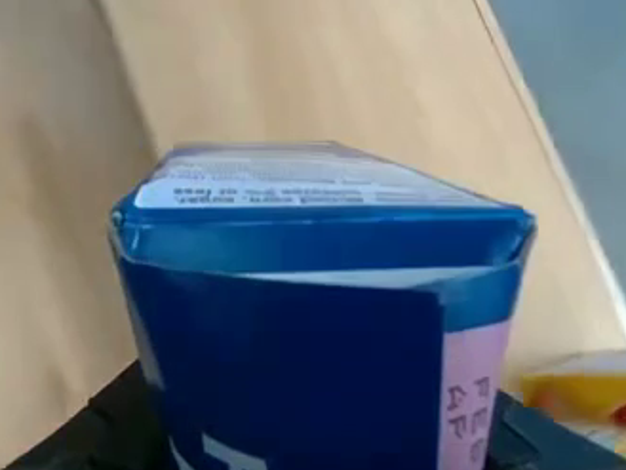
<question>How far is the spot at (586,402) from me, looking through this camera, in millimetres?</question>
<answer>264 mm</answer>
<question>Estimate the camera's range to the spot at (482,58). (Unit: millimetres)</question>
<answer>348 mm</answer>
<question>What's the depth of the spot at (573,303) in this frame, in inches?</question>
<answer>13.1 in</answer>
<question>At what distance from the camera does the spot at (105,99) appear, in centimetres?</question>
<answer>32.8 cm</answer>
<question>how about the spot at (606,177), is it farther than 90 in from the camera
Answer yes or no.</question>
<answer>no</answer>
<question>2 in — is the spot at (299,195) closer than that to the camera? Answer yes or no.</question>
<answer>no</answer>
